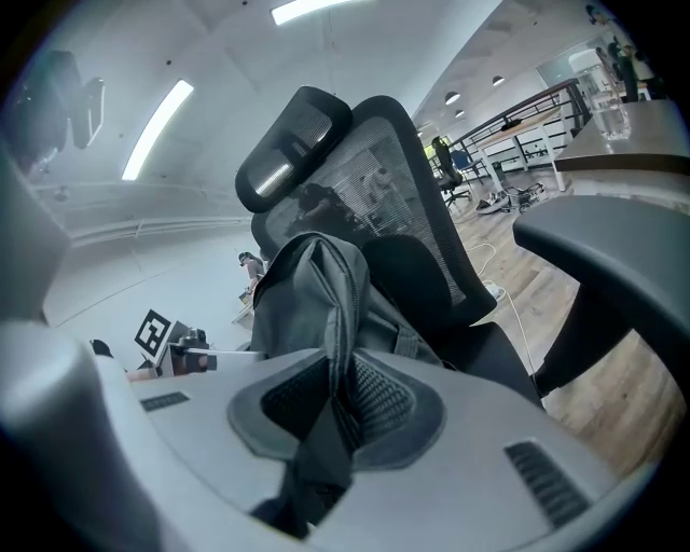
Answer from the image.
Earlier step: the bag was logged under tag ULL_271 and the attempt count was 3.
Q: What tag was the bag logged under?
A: ULL_271
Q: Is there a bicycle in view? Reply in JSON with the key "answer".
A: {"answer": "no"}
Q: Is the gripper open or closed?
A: Closed on dark fabric
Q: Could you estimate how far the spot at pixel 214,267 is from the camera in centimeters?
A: 286.1 cm.
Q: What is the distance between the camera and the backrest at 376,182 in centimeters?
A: 30.8 cm.
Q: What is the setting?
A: It is an indoor, office-like workspace with a wood-look floor and white walls.
